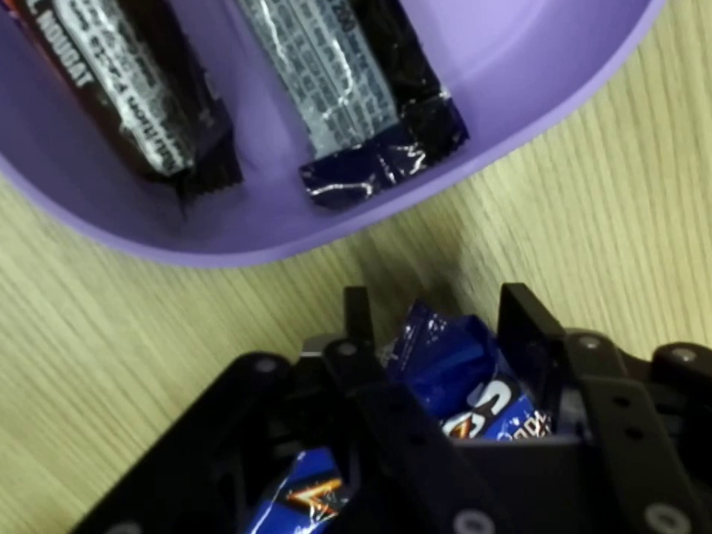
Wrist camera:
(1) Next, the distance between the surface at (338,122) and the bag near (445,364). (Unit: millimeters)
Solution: 76 millimeters
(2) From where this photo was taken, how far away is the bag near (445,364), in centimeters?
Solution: 16.0 centimeters
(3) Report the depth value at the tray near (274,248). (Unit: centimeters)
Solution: 13.9 centimeters
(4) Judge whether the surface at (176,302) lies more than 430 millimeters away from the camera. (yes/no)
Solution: no
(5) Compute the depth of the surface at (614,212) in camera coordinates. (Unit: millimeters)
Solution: 196 millimeters
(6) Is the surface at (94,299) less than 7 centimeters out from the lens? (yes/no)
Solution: no
